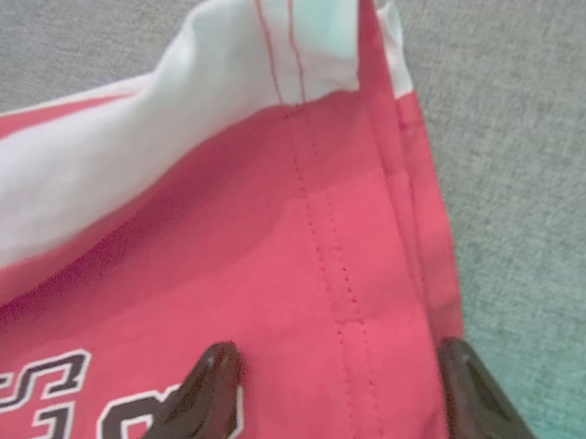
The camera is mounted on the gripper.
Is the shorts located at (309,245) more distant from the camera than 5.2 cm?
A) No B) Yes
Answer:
B)
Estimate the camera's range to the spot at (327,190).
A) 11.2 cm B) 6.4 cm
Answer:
A)
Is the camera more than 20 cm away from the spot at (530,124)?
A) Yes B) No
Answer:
B)
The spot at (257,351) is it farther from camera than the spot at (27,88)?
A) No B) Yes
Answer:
A)
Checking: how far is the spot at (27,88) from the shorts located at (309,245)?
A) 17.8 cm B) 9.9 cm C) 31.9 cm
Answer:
B)
